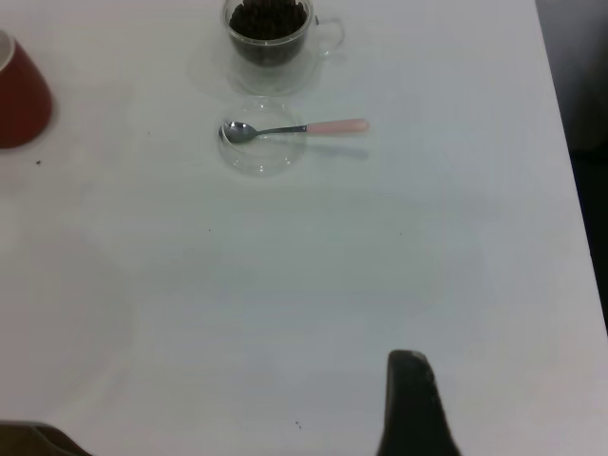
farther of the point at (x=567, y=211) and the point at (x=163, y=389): the point at (x=567, y=211)
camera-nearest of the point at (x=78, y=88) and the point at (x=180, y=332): the point at (x=180, y=332)
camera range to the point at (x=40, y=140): 22.0 inches
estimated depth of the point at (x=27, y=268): 19.6 inches
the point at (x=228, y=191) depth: 21.0 inches
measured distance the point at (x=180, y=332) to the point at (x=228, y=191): 5.5 inches
